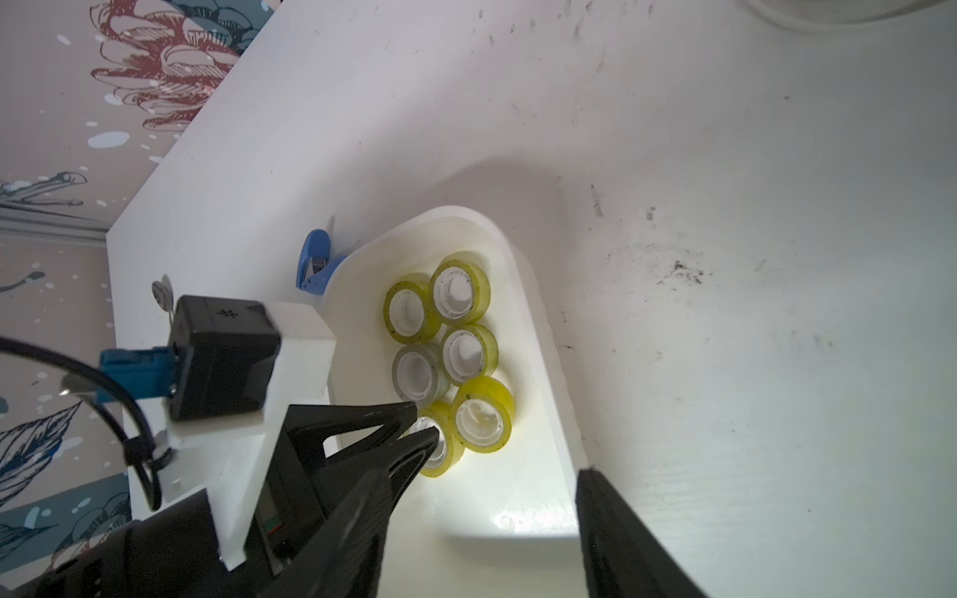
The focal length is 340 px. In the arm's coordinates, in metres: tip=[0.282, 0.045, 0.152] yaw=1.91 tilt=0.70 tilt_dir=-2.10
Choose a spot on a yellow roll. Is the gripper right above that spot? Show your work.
Yellow roll: at (483, 405)
Where the gripper would land: (583, 390)
Offset right in the picture ~ -0.064 m
Offset up in the picture ~ -0.012 m
Picture right, in the arm's axes = (cos(yaw), sin(yaw)) = (cos(1.91), sin(1.91)) = (-0.333, 0.943)
Picture up, in the arm's axes = (-sin(yaw), cos(yaw)) = (-0.943, -0.333)
Move = offset right * picture right + offset up * picture up = -0.064 * (-0.333, 0.943) + (-0.012) * (-0.943, -0.333) = (0.033, -0.056) m
Goal = tip + move = (0.282, 0.045) + (0.033, -0.056) = (0.315, -0.011) m
Distance to move = sqrt(0.033**2 + (-0.056)**2) = 0.065 m
Lined up (within 0.02 m)? 0.065 >= 0.02, so no
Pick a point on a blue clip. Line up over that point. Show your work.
Blue clip: at (317, 247)
Where the gripper would land: (583, 390)
Offset right in the picture ~ -0.252 m
Offset up in the picture ~ 0.107 m
Picture right, in the arm's axes = (cos(yaw), sin(yaw)) = (cos(1.91), sin(1.91)) = (-0.333, 0.943)
Picture up, in the arm's axes = (-sin(yaw), cos(yaw)) = (-0.943, -0.333)
Move = offset right * picture right + offset up * picture up = -0.252 * (-0.333, 0.943) + 0.107 * (-0.943, -0.333) = (-0.017, -0.273) m
Goal = tip + move = (0.282, 0.045) + (-0.017, -0.273) = (0.265, -0.228) m
Distance to move = sqrt((-0.017)**2 + (-0.273)**2) = 0.274 m
Lined up before moving (within 0.02 m)? 0.274 >= 0.02, so no
